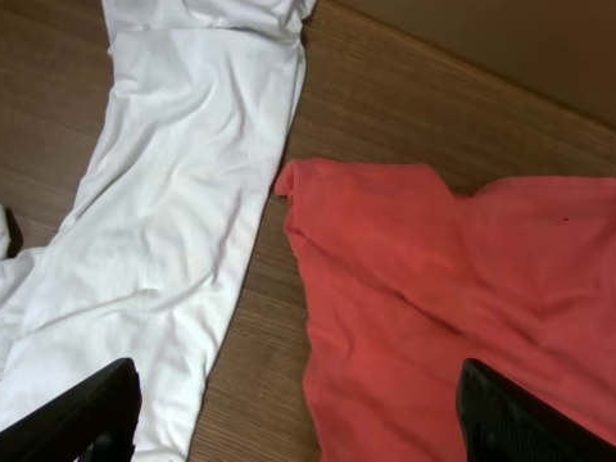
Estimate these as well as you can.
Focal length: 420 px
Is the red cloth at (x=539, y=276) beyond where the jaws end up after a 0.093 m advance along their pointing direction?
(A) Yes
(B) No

A

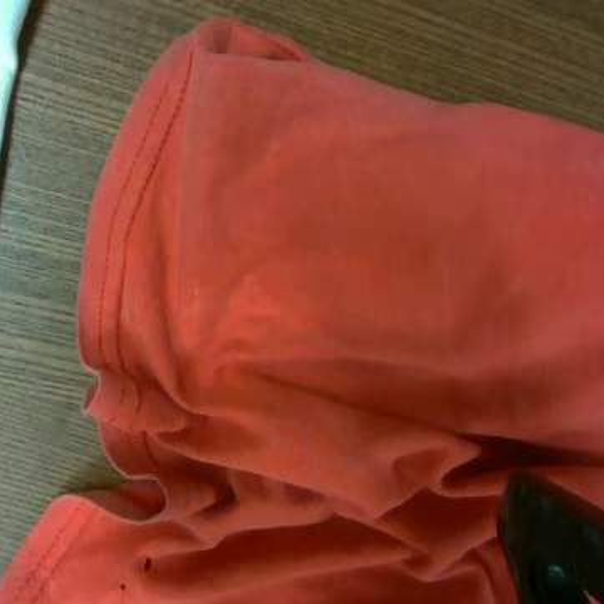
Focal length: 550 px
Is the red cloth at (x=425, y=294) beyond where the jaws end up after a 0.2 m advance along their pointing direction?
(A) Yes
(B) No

B

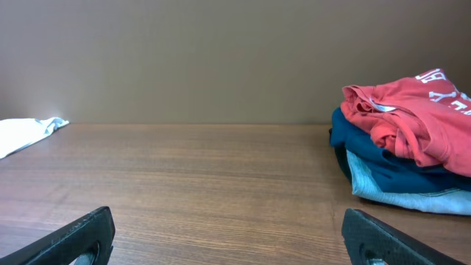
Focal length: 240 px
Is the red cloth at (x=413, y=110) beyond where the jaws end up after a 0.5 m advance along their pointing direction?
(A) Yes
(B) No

B

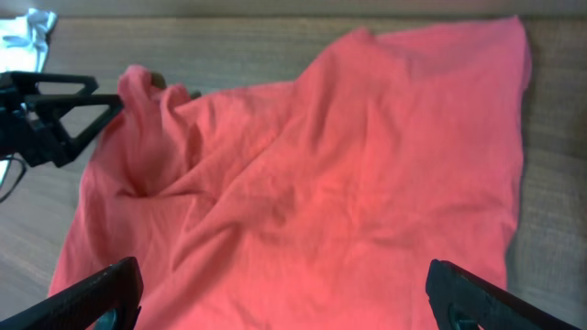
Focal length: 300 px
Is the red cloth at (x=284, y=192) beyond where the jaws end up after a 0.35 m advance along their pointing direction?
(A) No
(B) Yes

A

